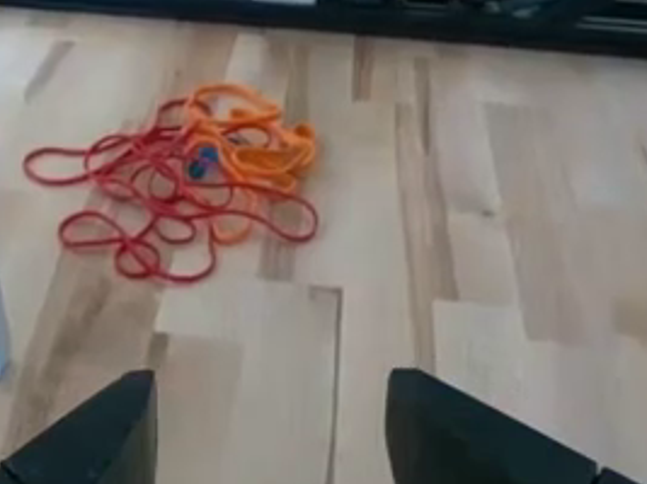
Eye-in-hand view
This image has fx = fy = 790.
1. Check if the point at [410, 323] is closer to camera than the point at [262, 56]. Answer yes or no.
Yes
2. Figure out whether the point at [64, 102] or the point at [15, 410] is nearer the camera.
point at [15, 410]
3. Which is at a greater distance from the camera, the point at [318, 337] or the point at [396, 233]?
point at [396, 233]
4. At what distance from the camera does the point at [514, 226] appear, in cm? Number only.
45.1
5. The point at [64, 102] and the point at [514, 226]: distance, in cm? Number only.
29.2
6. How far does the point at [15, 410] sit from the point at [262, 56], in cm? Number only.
33.7
